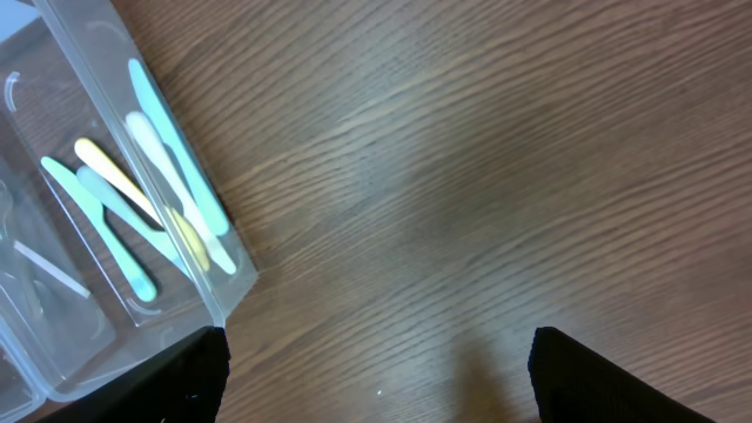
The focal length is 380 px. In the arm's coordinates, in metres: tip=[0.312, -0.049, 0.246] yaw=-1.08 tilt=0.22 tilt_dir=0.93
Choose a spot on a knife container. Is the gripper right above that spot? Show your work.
Knife container: at (112, 254)
Spot straight below the gripper: (401, 184)
Error right in the image ≈ -0.297 m
Error up in the image ≈ -0.081 m
Image right, in the arm's axes = (cos(yaw), sin(yaw)) = (cos(-1.08), sin(-1.08)) = (0.471, -0.882)
Image up, in the arm's axes = (-sin(yaw), cos(yaw)) = (0.882, 0.471)
Move = error right · image right + error up · image up = -0.297 · (0.471, -0.882) + (-0.081) · (0.882, 0.471) = (-0.211, 0.224) m
Goal = tip + move = (0.312, -0.049) + (-0.211, 0.224) = (0.101, 0.175) m
Distance to move = √((-0.211)² + 0.224²) = 0.308 m
Lined up (within 0.02 m)? 0.308 ≥ 0.02, so no
